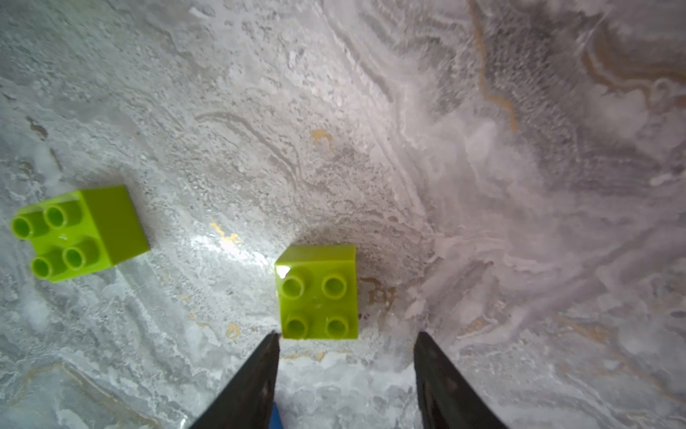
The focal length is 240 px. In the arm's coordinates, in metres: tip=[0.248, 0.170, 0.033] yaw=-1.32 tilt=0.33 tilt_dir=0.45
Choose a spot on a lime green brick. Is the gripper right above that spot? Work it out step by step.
Lime green brick: at (317, 293)
Spot straight below the gripper: (345, 344)
Error right in the image ~ -0.010 m
Error up in the image ~ 0.020 m
Image right, in the arm's axes = (cos(yaw), sin(yaw)) = (cos(-1.32), sin(-1.32)) = (0.248, -0.969)
Image up, in the arm's axes = (-sin(yaw), cos(yaw)) = (0.969, 0.248)
Move = error right * image right + error up * image up = -0.010 * (0.248, -0.969) + 0.020 * (0.969, 0.248) = (0.017, 0.015) m
Target = tip + move = (0.248, 0.170) + (0.017, 0.015) = (0.265, 0.185) m
Length of the move = sqrt(0.017**2 + 0.015**2) = 0.023 m
Lined up (within 0.02 m)? 0.023 >= 0.02, so no
